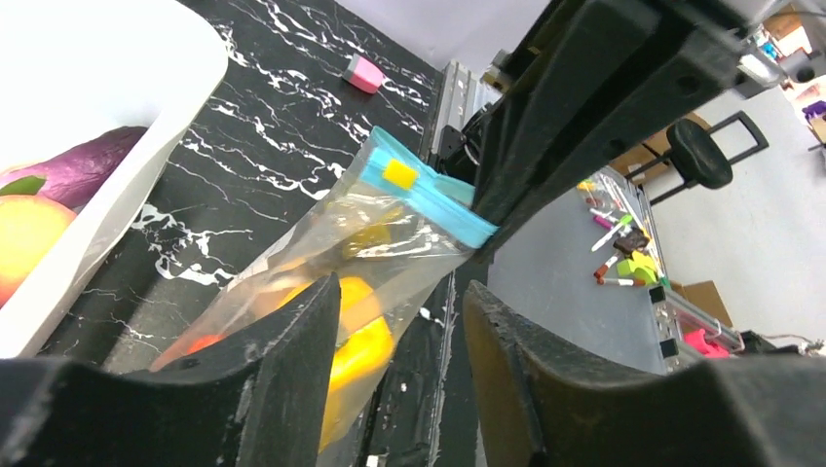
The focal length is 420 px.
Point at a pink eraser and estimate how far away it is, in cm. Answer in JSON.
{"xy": [365, 73], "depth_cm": 59.4}
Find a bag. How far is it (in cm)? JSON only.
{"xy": [390, 243], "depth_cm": 19.2}
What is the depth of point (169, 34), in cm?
30.3
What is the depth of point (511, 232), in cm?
19.5
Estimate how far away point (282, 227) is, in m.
0.431
